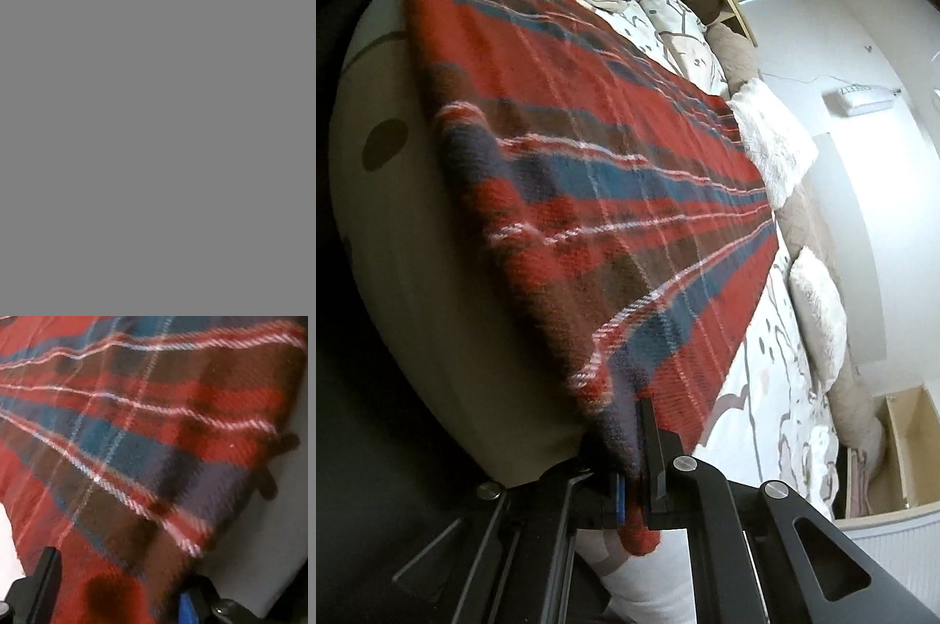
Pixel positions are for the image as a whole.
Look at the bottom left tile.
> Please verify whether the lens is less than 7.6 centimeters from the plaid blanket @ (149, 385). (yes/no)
No.
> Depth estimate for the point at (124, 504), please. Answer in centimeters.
13.2 centimeters or so.
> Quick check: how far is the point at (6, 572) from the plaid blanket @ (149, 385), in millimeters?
175 millimeters or so.
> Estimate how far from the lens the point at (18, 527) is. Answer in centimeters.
Approximately 19.7 centimeters.
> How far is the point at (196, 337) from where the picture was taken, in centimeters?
About 14.1 centimeters from the camera.
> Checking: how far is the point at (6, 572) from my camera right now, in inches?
The depth is 7.6 inches.
